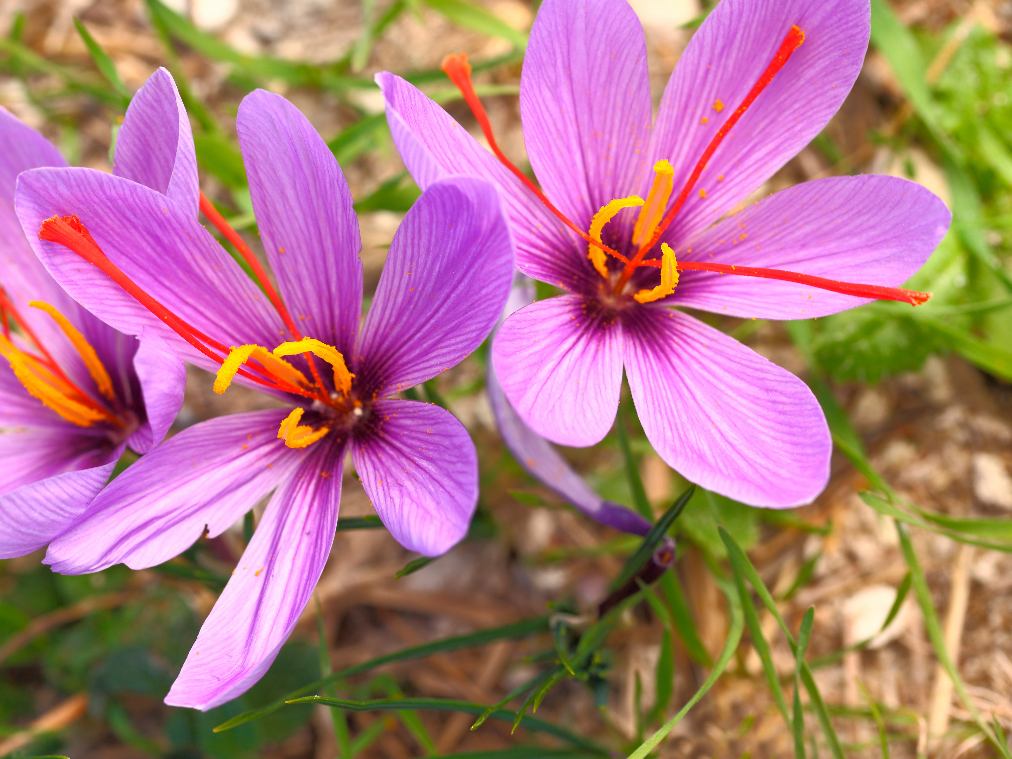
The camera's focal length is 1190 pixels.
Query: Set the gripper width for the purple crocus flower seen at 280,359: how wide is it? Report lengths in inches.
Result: About 2 inches.
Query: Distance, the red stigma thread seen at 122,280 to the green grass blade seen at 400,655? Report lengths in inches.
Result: The distance is about 2 inches.
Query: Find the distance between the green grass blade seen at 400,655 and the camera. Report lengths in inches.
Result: Roughly 4 inches.
